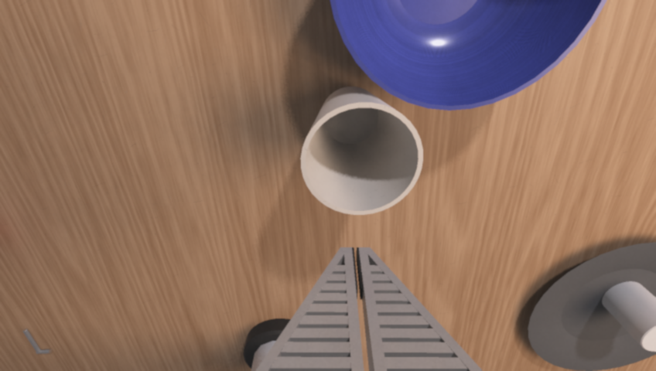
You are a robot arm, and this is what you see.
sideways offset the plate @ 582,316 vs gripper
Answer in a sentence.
Seen from the wrist camera, the plate @ 582,316 is offset from the fingertips by 29.0cm right.
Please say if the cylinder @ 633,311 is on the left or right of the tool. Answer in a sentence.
Horizontally, the cylinder @ 633,311 is offset from the gripper to the right.
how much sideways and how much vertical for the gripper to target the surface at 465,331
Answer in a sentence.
Aiming the tool tip at the surface at 465,331 without moving forward requires 15.8cm right and 27.5cm down.
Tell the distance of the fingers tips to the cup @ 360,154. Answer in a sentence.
The distance separating the cup @ 360,154 from the fingertips is 16.0cm.
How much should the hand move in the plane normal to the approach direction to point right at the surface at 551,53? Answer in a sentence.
Getting the TCP in line with the surface at 551,53 takes 13.2cm right and 5.5cm up.
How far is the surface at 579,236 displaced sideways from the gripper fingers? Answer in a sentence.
The side-to-side move that centers the gripper on the surface at 579,236 is 25.1cm right.
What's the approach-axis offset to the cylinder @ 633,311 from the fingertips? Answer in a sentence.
Ignoring sideways offset, the cylinder @ 633,311 is ahead of the fingertips along the tool axis by 14.2cm.
